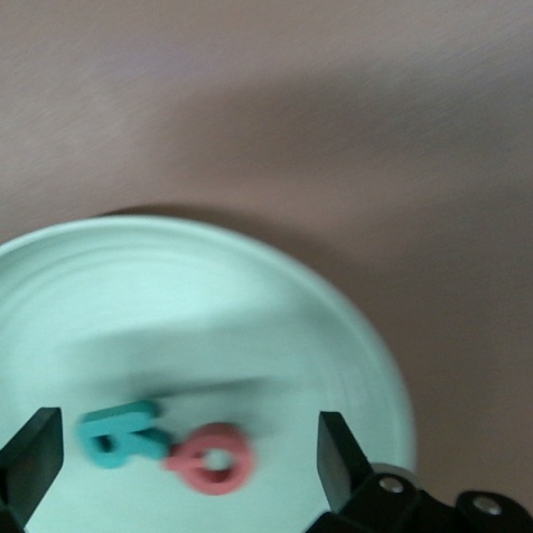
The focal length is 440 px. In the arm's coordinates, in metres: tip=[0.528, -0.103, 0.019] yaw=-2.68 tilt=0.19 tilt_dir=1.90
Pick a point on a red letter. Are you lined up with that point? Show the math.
Red letter: at (213, 455)
Going straight down, the gripper lands at: (195, 400)
Gap right in the image ≈ 0.007 m
Gap up in the image ≈ -0.027 m
Image right, in the arm's axes = (cos(yaw), sin(yaw)) = (cos(-2.68), sin(-2.68)) = (-0.895, -0.445)
Image up, in the arm's axes = (-sin(yaw), cos(yaw)) = (0.445, -0.895)
Move = gap right · image right + gap up · image up = 0.007 · (-0.895, -0.445) + (-0.027) · (0.445, -0.895) = (-0.018, 0.021) m
Goal = tip + move = (0.528, -0.103) + (-0.018, 0.021) = (0.510, -0.082) m
Distance to move = √((-0.018)² + 0.021²) = 0.028 m
Lined up (within 0.02 m)? 0.028 ≥ 0.02, so no
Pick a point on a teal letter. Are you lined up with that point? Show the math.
Teal letter: at (122, 436)
Going straight down, the gripper lands at: (195, 400)
Gap right in the image ≈ -0.032 m
Gap up in the image ≈ -0.012 m
Image right, in the arm's axes = (cos(yaw), sin(yaw)) = (cos(-2.68), sin(-2.68)) = (-0.895, -0.445)
Image up, in the arm's axes = (-sin(yaw), cos(yaw)) = (0.445, -0.895)
Move = gap right · image right + gap up · image up = -0.032 · (-0.895, -0.445) + (-0.012) · (0.445, -0.895) = (0.023, 0.025) m
Goal = tip + move = (0.528, -0.103) + (0.023, 0.025) = (0.551, -0.078) m
Distance to move = √(0.023² + 0.025²) = 0.034 m
Lined up (within 0.02 m)? 0.034 ≥ 0.02, so no
